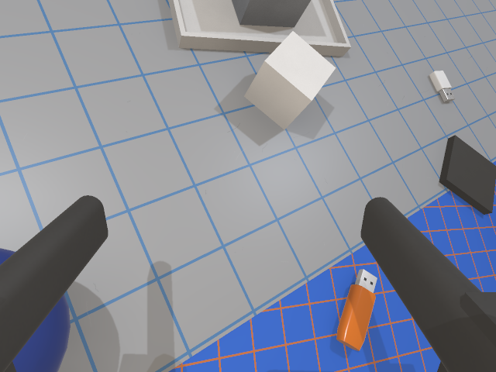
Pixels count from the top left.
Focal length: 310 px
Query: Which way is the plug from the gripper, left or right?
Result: right
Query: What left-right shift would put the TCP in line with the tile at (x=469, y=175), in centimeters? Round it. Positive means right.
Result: 20
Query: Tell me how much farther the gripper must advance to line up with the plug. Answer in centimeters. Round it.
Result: 22
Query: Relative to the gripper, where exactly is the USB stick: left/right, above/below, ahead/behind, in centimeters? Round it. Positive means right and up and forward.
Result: 7, -9, 5
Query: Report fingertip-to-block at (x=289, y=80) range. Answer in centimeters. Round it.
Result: 12
